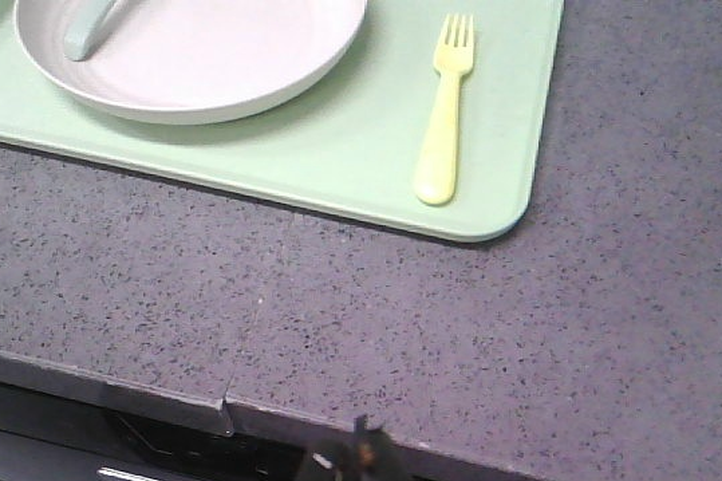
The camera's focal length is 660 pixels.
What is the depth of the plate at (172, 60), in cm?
39.7
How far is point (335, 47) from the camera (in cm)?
43.1
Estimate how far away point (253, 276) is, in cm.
35.1
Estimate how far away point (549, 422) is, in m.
0.306
